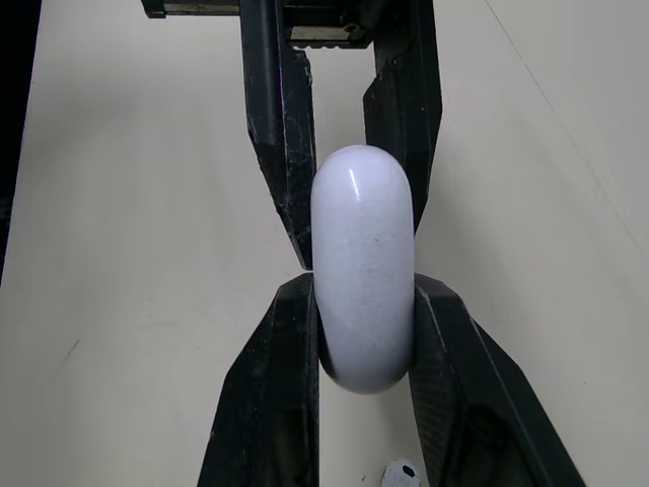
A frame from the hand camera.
Say the depth of the spot at column 467, row 367. Answer in meters. Digits only.
Answer: 0.063
Can you tell how far the spot at column 137, row 280 is from the camera (meters)? Digits only.
Answer: 0.220
Which is closer to where the photo was taken from, the spot at column 214, row 203 or the spot at column 365, row 342?
Answer: spot at column 365, row 342
Say the depth of the spot at column 127, row 322. Answer in meters. Digits only.
Answer: 0.211
Please tell me the depth of the spot at column 260, row 118 as seen from the camera. Answer in meters. Digits only.
Answer: 0.091
Judge whether the spot at column 391, row 327 lies more than 0.1m away from the camera. Return a boolean.
Answer: false
